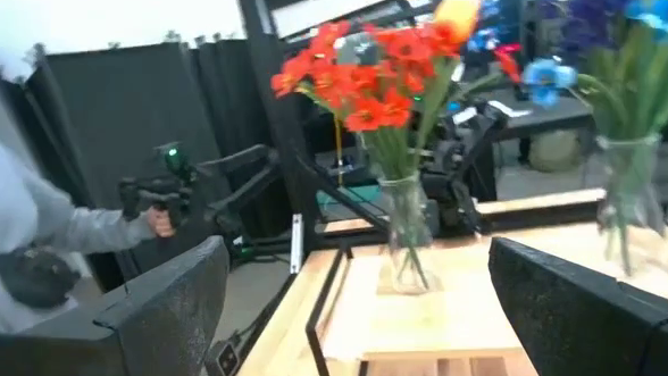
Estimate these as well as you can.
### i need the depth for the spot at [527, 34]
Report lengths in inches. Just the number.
46.4

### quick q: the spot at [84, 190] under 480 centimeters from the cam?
Yes.

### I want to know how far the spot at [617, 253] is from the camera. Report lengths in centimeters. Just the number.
38.0

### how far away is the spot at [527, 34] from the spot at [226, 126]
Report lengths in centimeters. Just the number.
225.2

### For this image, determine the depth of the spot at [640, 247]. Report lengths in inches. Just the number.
14.5

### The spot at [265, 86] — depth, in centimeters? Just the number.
86.6

